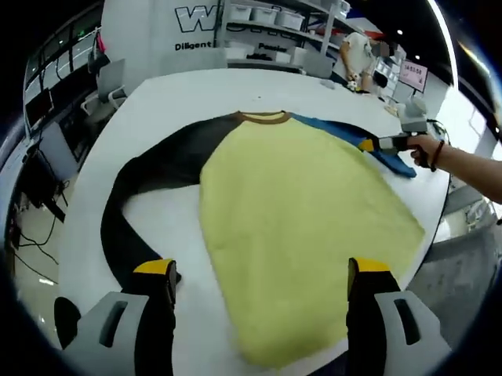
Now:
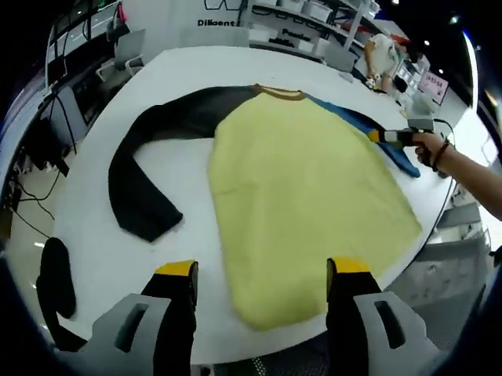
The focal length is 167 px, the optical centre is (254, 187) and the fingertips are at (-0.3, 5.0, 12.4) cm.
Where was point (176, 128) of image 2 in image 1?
[161, 177]
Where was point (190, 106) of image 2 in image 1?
[172, 148]
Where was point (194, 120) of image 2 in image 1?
[178, 164]
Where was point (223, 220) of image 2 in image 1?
[222, 275]
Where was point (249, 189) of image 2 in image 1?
[244, 235]
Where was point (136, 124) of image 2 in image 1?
[118, 180]
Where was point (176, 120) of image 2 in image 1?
[159, 169]
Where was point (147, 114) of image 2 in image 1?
[128, 169]
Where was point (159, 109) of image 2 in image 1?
[140, 161]
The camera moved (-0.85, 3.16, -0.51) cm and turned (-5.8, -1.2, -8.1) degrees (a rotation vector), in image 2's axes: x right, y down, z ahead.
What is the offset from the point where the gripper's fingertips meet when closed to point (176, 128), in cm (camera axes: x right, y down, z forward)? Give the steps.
Match in image 1: (161, 177)
Lens distortion: too large to triangulate
Estimated depth ≈ 21.4 cm
Right of the camera ≈ -11.4 cm
Down from the camera ≈ -8.8 cm
From the fingertips = (right, down, depth) − fingertips = (-11.4, -8.8, 21.4) − (-0.3, 5.0, 12.4) = (-11.1, -13.8, 9.0) cm
Would the fingertips close on that exact spot? no
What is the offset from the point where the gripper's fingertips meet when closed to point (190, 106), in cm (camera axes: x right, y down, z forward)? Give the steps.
Match in image 1: (172, 148)
Lens distortion: too large to triangulate
Estimated depth ≈ 22.9 cm
Right of the camera ≈ -10.3 cm
Down from the camera ≈ -13.1 cm
From the fingertips = (right, down, depth) − fingertips = (-10.3, -13.1, 22.9) − (-0.3, 5.0, 12.4) = (-10.0, -18.1, 10.5) cm
Would the fingertips close on that exact spot? no
